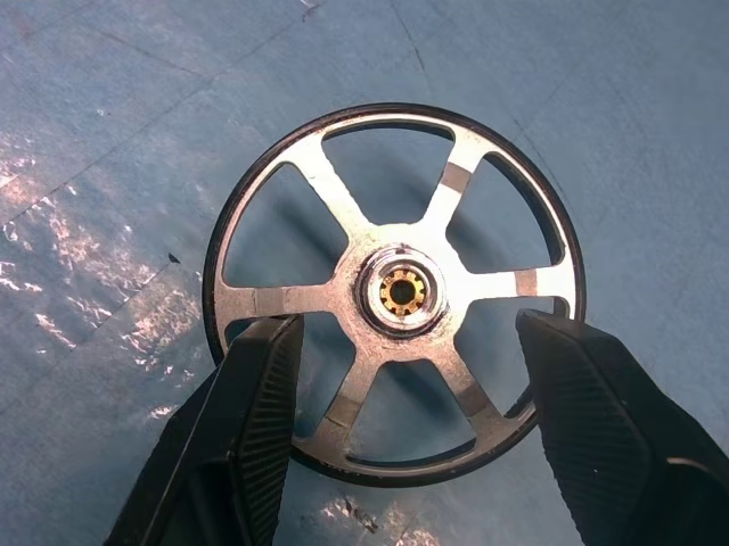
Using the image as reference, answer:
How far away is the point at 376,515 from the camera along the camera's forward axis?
0.387 feet

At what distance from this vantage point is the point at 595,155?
180 millimetres

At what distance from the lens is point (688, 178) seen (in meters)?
0.19

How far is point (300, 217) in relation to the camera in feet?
0.44

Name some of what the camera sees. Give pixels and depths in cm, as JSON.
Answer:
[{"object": "spoked rotor", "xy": [393, 290], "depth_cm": 9.8}]

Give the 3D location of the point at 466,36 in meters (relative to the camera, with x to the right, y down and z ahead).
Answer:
(0.043, -0.094, 0.176)

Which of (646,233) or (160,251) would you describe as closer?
(160,251)

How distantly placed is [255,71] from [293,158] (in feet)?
0.20

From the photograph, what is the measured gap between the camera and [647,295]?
0.17 meters

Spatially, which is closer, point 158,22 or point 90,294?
point 90,294

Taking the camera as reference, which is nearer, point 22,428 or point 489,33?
point 22,428

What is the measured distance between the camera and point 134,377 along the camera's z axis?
0.363 feet

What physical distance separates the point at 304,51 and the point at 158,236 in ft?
0.26

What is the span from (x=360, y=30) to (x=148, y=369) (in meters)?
0.13

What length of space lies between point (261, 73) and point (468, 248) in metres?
0.09

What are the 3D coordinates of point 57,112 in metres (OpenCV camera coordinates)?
(-0.082, -0.045, 0.122)

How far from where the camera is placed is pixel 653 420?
6.4 cm

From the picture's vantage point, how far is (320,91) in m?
0.15
